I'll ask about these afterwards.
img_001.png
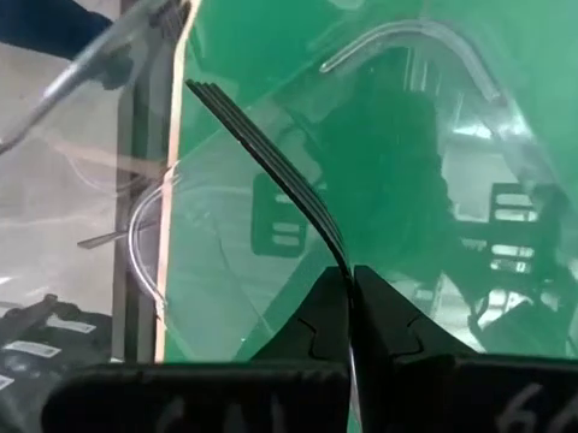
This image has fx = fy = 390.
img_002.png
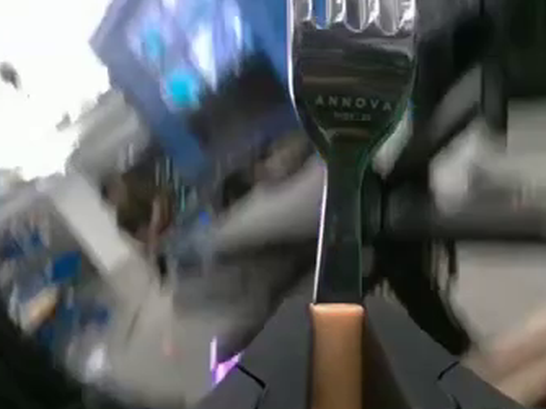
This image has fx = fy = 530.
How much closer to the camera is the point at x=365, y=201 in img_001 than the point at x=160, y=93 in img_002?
1027 mm

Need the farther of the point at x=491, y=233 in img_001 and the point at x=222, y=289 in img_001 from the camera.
the point at x=222, y=289 in img_001

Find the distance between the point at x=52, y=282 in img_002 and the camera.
about 3913 mm

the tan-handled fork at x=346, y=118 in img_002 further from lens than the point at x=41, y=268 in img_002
nope

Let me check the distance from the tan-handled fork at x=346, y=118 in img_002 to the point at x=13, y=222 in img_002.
about 4251 mm

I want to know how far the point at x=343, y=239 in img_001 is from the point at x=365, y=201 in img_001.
about 16 mm

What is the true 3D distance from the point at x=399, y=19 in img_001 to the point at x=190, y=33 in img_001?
about 71 mm

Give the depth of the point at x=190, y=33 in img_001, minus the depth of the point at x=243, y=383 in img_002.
67 mm

